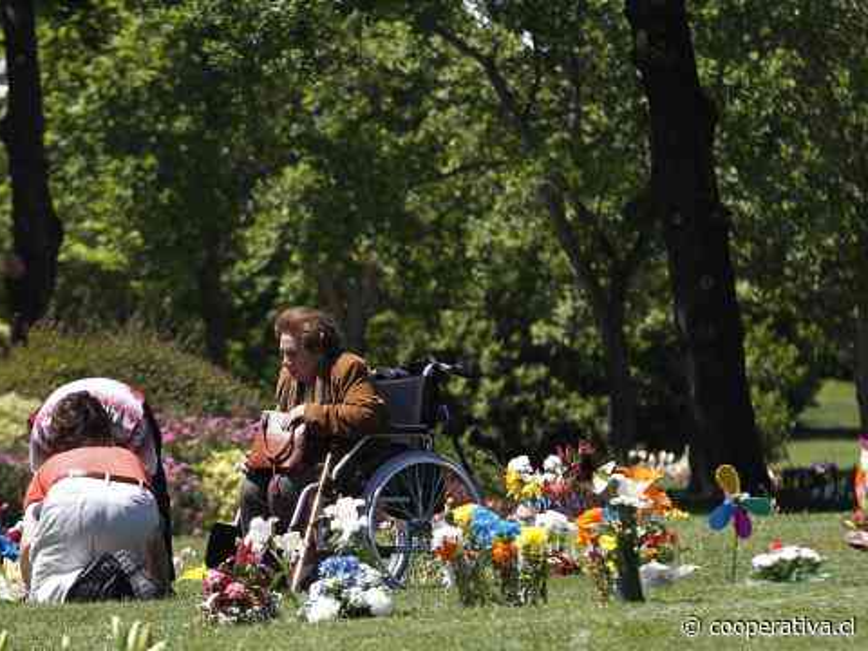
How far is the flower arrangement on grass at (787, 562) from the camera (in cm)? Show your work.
Endpoints: (751, 562), (824, 562)
True size ≈ 33.6 cm
Size in pixels = 824 - 751 = 73 px
Focal length ≈ 4770 px
Distance from the camera = focal length · true size / size in pixels = 4770 · 33.6 / 73 = 2195.5 cm
